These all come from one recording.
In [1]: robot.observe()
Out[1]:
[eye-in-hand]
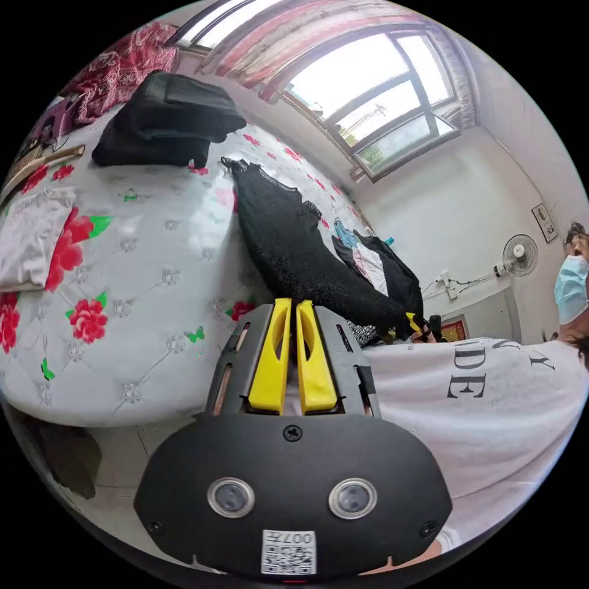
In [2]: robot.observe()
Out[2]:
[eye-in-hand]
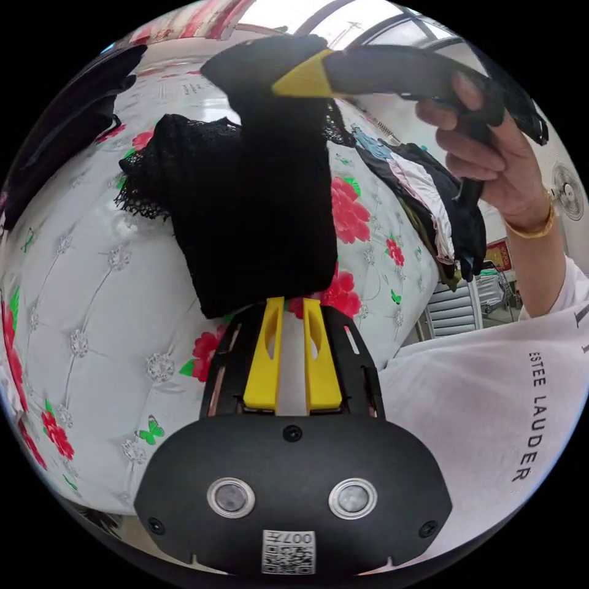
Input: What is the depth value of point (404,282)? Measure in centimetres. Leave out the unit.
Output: 44.6
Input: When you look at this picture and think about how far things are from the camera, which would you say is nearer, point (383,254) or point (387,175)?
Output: point (383,254)
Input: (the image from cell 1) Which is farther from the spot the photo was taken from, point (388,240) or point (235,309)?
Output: point (388,240)
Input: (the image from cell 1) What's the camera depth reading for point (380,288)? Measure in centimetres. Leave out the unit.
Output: 107.8
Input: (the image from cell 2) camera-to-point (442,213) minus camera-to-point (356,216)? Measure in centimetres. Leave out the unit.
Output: 17.0
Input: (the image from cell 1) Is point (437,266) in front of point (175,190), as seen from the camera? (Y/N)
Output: N.
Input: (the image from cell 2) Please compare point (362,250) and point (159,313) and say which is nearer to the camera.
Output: point (159,313)
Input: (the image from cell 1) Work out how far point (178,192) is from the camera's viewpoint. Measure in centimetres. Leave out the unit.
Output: 42.6
